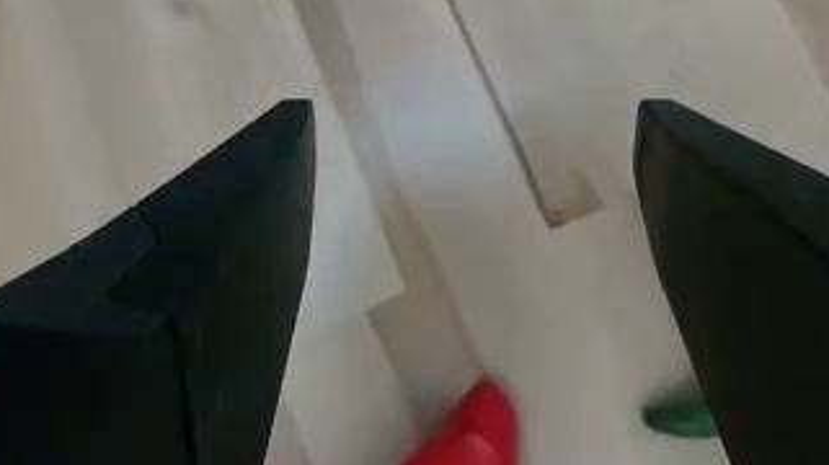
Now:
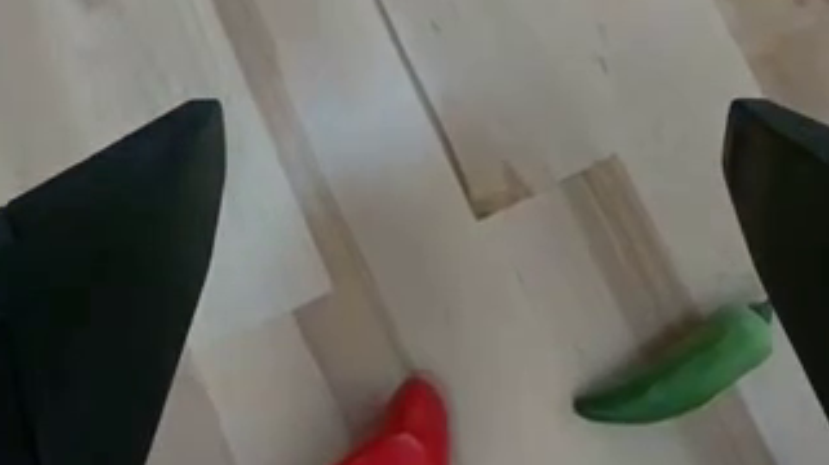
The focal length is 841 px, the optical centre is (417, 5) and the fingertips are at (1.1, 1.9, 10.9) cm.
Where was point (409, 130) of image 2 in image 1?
[483, 137]
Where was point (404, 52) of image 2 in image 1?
[480, 63]
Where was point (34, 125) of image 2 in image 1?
[126, 124]
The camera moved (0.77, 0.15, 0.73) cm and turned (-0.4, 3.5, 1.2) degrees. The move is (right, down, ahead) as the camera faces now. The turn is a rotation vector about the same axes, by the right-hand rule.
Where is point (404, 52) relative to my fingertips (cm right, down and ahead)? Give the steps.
In image 1: (480, 63)
Lens distortion: small
Without the rotation = (480, 63) rotated by (0.4, -3.5, -1.2) degrees = (430, 56)
Shift in x = 430 - 404 = 26 px
Pixels from centre = 430 - 417 = 13 px
Depth = (focal length · move right - pixels from centre · move ahead) / shift = (841 · 0.77 - 13 · 0.73) / 26 = (647.57 - 9.49) / 26 = 638.08 / 26 = 24.5 cm
Right of the camera = (x - centre x) · depth / focal length = (404 - 417) · 24.5 / 841 = -0.4 cm
Down from the camera = (y - centre y) · depth / focal length = (52 - 5) · 24.5 / 841 = 1.4 cm
From the fingertips = (right, down, depth) - fingertips = (-0.4, 1.4, 24.5) - (1.1, 1.9, 10.9) = (-1.5, -0.5, 13.6) cm
Between the fingers? no
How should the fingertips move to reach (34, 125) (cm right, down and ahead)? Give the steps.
In image 1: (126, 124)
Lens distortion: small
Without the rotation = (126, 124) rotated by (0.4, -3.5, -1.2) degrees = (70, 127)
Shift in x = 70 - 34 = 36 px
Pixels from centre = 70 - 417 = -347 px
Depth = (focal length · move right - pixels from centre · move ahead) / shift = (841 · 0.77 - (-347) · 0.73) / 36 = (647.57 - (-253.31)) / 36 = 900.88 / 36 = 25.0 cm
Right of the camera = (x - centre x) · depth / focal length = (34 - 417) · 25.0 / 841 = -11.4 cm
Down from the camera = (y - centre y) · depth / focal length = (125 - 5) · 25.0 / 841 = 3.6 cm
From the fingertips = (right, down, depth) - fingertips = (-11.4, 3.6, 25.0) - (1.1, 1.9, 10.9) = (-12.5, 1.7, 14.1) cm
Between the fingers? no
